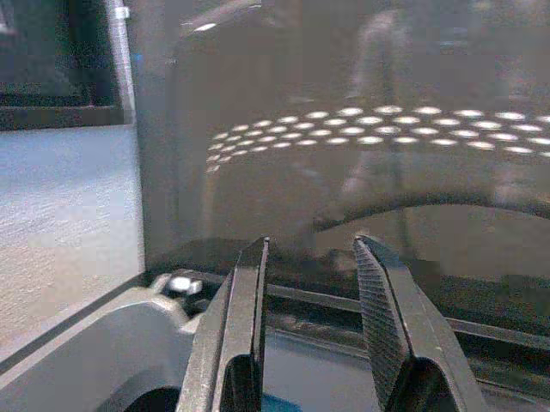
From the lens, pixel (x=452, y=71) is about 26.9 centimetres away.
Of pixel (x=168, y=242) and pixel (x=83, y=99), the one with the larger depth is pixel (x=83, y=99).
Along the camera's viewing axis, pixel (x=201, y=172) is 35.5 centimetres out.
